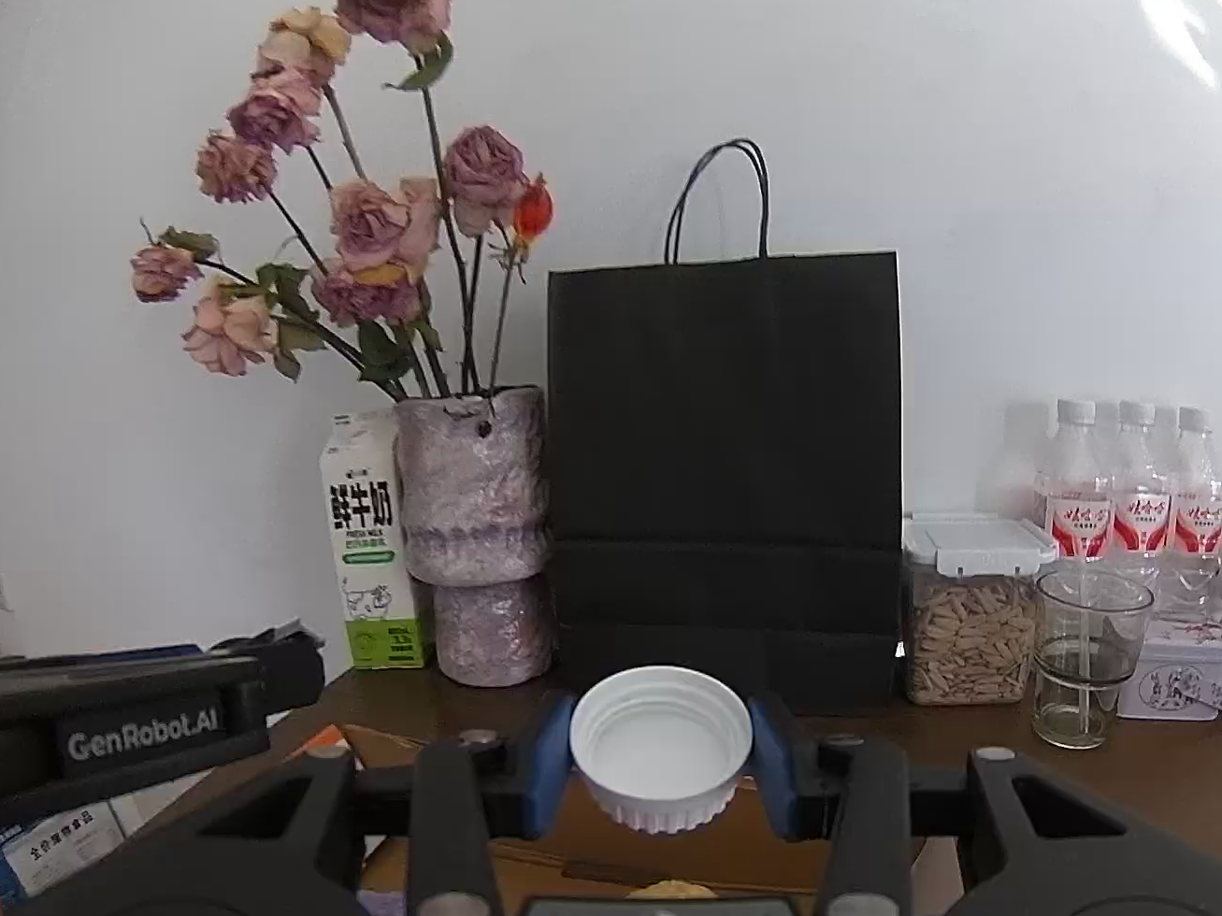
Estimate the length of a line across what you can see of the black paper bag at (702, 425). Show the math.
True size: about 24.6 cm
Endpoints: (550, 425), (900, 425)
Size in pixels = 900 - 550 = 350 px
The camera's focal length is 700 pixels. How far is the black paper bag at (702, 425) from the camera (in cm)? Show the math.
Depth = focal length * true size / size in pixels = 700 * 24.6 / 350 = 49.2 cm
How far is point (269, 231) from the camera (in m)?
0.622
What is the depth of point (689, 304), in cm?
46.6
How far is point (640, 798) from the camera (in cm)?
11.8
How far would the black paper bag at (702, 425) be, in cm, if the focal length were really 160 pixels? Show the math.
Depth = focal length * true size / size in pixels = 160 * 24.6 / 350 = 11.2 cm
